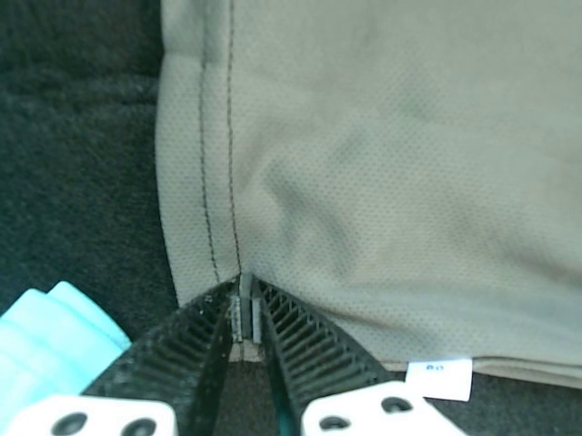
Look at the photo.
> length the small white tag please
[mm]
approx. 25 millimeters
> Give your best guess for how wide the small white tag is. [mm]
approx. 14 millimeters
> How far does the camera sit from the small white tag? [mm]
approx. 153 millimeters
